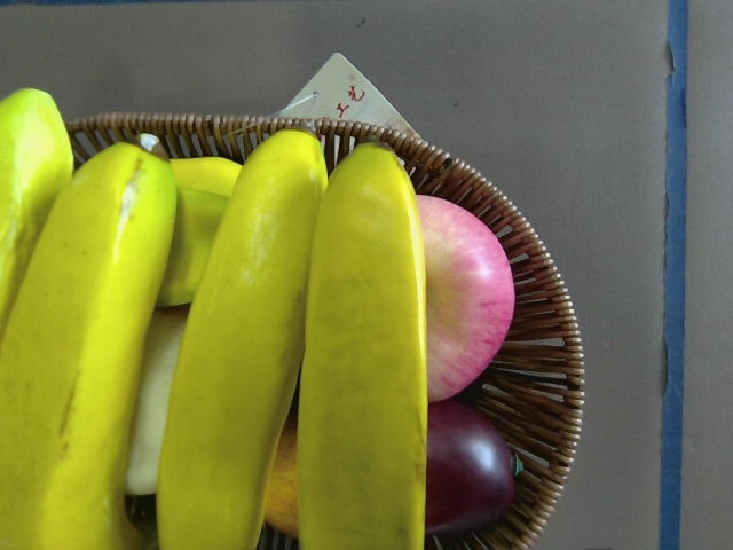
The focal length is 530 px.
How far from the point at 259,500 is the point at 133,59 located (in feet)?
0.763

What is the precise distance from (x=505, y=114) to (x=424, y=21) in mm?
64

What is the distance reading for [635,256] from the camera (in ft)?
0.870

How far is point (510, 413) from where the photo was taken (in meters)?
0.244

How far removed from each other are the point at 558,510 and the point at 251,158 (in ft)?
0.737

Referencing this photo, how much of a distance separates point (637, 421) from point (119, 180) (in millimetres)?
257

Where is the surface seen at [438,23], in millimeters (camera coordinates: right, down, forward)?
(36, -128, 271)

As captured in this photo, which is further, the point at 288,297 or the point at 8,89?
the point at 8,89

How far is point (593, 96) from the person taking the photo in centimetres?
26.6

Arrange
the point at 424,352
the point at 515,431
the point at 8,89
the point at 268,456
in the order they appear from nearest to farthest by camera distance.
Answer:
the point at 424,352, the point at 268,456, the point at 515,431, the point at 8,89

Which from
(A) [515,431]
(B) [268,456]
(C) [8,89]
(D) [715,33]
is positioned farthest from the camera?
(C) [8,89]

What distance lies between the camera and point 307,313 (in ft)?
0.532

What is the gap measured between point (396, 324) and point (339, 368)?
21mm

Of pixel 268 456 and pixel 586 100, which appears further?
pixel 586 100

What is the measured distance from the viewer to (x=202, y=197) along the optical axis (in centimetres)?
20.7

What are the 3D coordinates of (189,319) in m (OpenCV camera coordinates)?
(-0.059, 0.015, 0.175)

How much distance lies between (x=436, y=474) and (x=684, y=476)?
14.4 centimetres

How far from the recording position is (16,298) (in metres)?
0.176

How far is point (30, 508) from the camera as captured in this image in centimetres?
16.2

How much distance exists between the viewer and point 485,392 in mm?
255

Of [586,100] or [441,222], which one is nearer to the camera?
[441,222]

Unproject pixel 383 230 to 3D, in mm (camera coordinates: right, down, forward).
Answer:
(5, -13, 157)

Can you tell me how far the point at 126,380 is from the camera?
0.575ft
